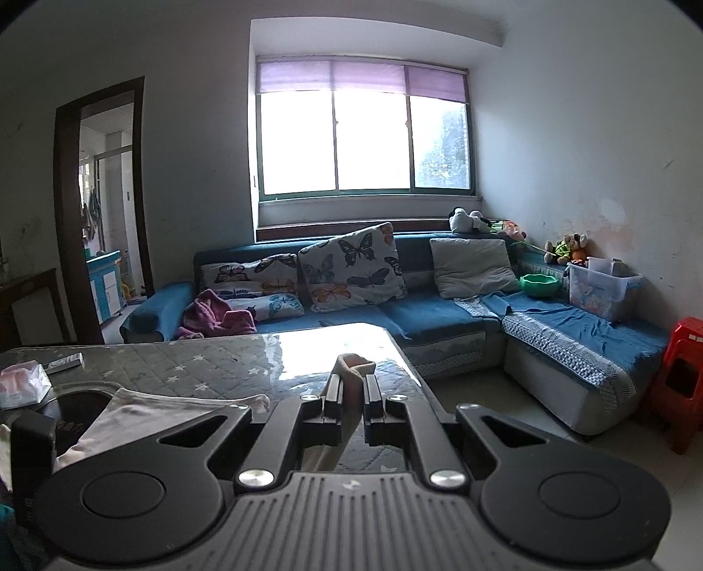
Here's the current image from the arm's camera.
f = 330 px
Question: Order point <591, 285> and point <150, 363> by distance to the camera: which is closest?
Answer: point <150, 363>

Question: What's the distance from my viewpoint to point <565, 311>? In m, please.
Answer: 1.55 m

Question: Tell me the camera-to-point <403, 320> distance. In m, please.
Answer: 1.68 m

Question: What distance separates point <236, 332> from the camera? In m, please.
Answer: 1.49 m

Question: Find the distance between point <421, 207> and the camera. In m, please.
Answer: 2.84 m

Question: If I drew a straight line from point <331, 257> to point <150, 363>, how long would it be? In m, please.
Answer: 1.48 m

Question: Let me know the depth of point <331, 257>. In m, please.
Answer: 1.98 m

